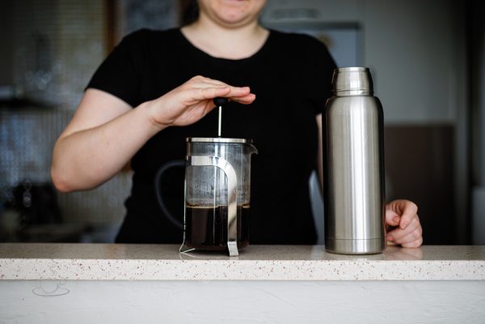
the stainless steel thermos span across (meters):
0.09
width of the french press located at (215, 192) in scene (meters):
0.14
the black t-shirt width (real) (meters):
0.48
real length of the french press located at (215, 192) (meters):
0.23
